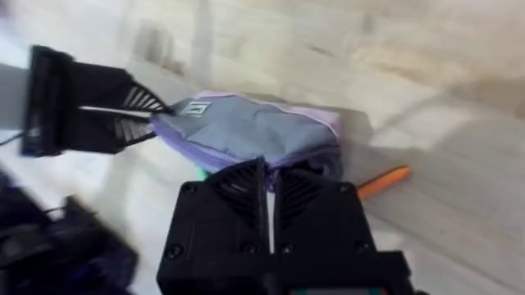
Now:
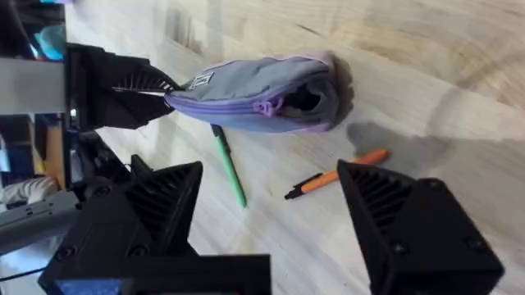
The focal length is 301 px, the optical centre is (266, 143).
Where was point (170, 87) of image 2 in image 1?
[158, 106]
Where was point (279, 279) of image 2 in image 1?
out of view
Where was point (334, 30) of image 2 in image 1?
[349, 53]
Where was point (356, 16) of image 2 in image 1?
[374, 40]
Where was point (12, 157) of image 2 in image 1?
out of view
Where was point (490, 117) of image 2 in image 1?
[511, 132]
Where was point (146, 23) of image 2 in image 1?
[106, 40]
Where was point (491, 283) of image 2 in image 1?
on the gripper
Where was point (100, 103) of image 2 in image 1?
[70, 119]
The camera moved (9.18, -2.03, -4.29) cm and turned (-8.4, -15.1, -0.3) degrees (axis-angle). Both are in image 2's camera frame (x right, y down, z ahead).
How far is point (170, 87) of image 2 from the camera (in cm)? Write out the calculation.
In image 1: (158, 106)
Lens distortion: small
With the camera's turn undone = (158, 106) rotated by (8.4, 15.1, 0.3) degrees = (240, 63)
Disparity in x = 240 − 170 = 70 px
Pixels from centre = 240 − 266 = -26 px
Depth = (focal length × move right − pixels from centre × move ahead) / disparity = (301 × 9.18 − (-26) × (-4.29)) / 70 = (2763.18 − 111.54) / 70 = 2651.64 / 70 = 37.9 cm
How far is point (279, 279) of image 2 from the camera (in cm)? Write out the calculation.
In image 1: out of view, so can't triangulate
Depth ≈ 42.9 cm
